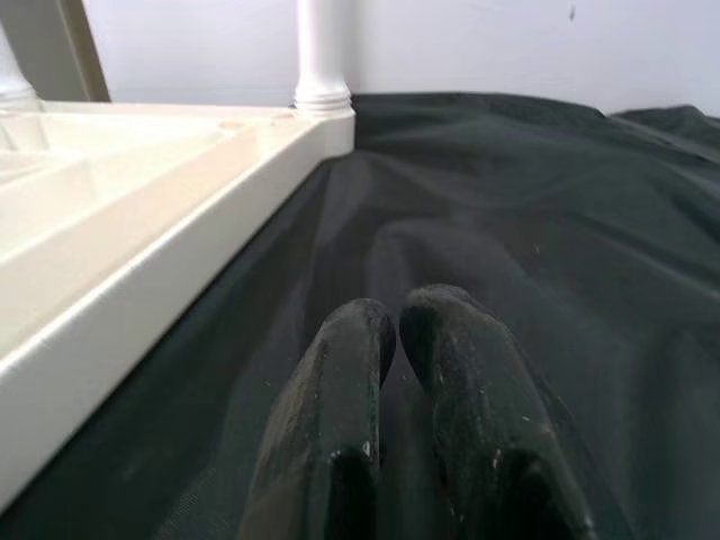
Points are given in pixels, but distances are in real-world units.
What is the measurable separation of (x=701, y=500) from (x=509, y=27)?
1.488 ft

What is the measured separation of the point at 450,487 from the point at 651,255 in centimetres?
18.3

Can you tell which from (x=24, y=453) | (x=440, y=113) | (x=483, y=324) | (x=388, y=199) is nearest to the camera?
(x=483, y=324)

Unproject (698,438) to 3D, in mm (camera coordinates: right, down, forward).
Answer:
(85, 45, 115)

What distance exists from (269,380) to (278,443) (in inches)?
3.19

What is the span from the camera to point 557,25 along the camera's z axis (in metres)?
0.449

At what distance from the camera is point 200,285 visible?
6.92 inches

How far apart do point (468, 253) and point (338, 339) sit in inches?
5.54

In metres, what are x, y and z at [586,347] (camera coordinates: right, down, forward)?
(0.072, 0.027, 0.146)

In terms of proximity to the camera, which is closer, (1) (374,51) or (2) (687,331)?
(2) (687,331)

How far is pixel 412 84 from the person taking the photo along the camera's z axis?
47.0cm

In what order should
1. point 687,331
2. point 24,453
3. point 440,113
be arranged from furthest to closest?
point 440,113, point 687,331, point 24,453

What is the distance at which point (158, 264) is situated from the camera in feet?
0.482

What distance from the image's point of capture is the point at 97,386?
0.130 m

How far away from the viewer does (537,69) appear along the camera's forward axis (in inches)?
18.31

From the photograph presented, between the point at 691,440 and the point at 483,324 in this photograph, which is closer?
the point at 483,324

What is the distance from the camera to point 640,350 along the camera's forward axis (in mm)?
145

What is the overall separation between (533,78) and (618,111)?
94 mm

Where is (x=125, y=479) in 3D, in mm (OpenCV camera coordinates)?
(-60, 55, 115)

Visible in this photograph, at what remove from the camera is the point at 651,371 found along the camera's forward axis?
13.6 cm

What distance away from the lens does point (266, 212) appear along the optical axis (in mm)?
233

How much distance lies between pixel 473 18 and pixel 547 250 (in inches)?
13.05
